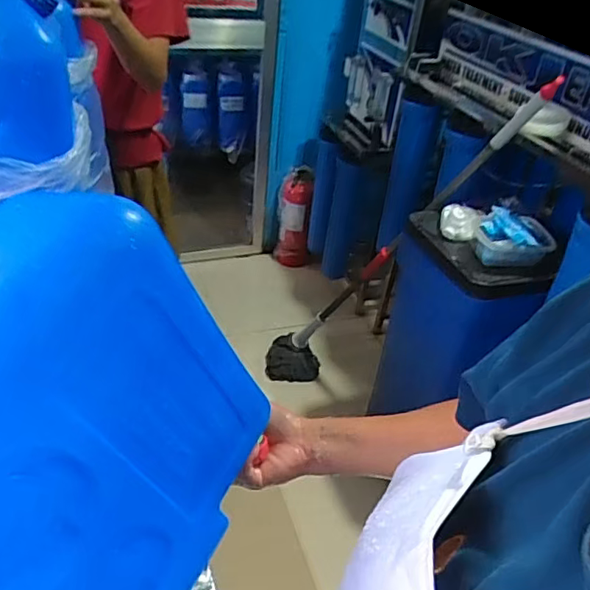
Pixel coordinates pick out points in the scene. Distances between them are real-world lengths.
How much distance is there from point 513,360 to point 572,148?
3.434 feet

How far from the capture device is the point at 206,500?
0.471m

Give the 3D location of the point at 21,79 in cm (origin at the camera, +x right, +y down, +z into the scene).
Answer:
(-33.0, -26.1, 67.1)

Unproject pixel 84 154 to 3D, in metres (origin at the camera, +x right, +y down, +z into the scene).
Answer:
(-0.300, -0.200, 0.794)

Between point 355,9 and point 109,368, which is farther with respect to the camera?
point 355,9

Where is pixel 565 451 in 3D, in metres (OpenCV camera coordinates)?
(0.120, 0.069, 0.246)

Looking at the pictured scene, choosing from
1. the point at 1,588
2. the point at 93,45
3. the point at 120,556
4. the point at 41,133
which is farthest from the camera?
the point at 93,45

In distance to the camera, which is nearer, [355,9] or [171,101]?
[355,9]

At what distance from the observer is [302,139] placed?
2.479 m

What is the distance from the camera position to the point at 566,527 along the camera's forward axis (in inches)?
8.85

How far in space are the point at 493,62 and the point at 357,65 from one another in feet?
2.606

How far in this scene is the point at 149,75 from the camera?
1.231 metres

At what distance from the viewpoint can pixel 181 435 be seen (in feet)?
1.437

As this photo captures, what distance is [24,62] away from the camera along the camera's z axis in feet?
2.193

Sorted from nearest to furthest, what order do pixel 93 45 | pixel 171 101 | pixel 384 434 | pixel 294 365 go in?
pixel 384 434 → pixel 93 45 → pixel 294 365 → pixel 171 101

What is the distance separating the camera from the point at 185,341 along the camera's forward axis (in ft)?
1.463

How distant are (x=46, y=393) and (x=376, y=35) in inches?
79.25

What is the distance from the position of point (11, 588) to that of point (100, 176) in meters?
0.826

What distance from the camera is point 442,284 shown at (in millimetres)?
1320

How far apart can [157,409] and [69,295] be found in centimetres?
11.0

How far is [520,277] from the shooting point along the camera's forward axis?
121.3cm

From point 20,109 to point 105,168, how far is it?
364 mm
